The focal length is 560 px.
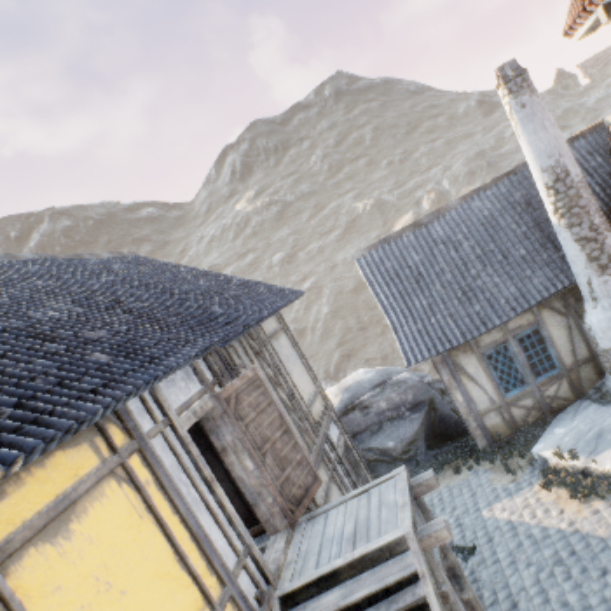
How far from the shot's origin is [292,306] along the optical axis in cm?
5825

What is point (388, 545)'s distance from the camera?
6.00 m

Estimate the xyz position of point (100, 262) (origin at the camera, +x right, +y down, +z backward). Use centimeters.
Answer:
(-428, -88, -1285)

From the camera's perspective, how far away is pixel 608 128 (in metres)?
14.1

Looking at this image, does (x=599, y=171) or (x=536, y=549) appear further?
(x=599, y=171)

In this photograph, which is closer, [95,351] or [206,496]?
[95,351]

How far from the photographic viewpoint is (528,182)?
14.4 metres

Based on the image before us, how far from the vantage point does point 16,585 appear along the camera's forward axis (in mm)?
3785

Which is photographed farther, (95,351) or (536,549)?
(536,549)

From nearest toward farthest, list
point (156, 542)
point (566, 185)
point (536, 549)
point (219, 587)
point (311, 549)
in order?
point (156, 542) → point (219, 587) → point (311, 549) → point (536, 549) → point (566, 185)

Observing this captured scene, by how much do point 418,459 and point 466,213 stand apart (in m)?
6.88

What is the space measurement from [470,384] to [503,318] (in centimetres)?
192

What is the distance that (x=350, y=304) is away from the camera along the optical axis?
52.3 m

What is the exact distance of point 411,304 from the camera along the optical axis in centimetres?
1409

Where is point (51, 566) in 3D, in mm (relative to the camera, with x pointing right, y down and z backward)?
(-1723, 1822, -4098)

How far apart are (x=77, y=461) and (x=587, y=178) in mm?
13510

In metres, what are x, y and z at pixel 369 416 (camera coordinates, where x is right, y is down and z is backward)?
(1.89, 3.19, -15.70)

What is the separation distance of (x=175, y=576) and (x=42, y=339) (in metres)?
2.65

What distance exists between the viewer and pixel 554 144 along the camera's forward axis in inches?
456

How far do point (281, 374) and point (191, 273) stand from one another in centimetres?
418

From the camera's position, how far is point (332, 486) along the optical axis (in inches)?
430

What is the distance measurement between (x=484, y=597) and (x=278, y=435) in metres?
4.47

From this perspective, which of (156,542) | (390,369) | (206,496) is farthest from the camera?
(390,369)
